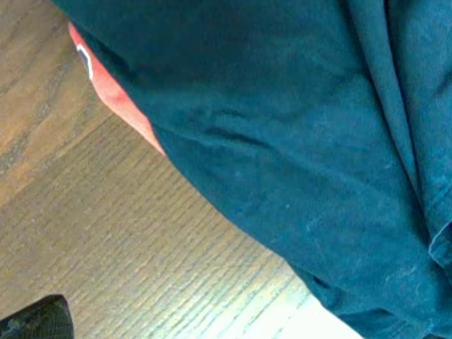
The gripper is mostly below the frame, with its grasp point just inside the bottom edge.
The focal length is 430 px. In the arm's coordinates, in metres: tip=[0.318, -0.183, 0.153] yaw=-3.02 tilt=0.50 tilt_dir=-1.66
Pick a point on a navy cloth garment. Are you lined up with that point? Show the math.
Navy cloth garment: at (378, 79)
Spot straight below the gripper: (251, 246)
Offset right in the picture: about 0.060 m
Offset up in the picture: about 0.088 m
Picture right, in the arm's axes = (cos(yaw), sin(yaw)) = (cos(-3.02), sin(-3.02)) = (-0.993, -0.121)
Picture up, in the arm's axes = (-sin(yaw), cos(yaw)) = (0.121, -0.993)
Move = offset right * picture right + offset up * picture up = 0.060 * (-0.993, -0.121) + 0.088 * (0.121, -0.993) = (-0.049, -0.095) m
Target = tip + move = (0.318, -0.183) + (-0.049, -0.095) = (0.269, -0.278) m
Length of the move = sqrt((-0.049)^2 + (-0.095)^2) = 0.107 m
Lined up (within 0.02 m)? 0.107 >= 0.02, so no
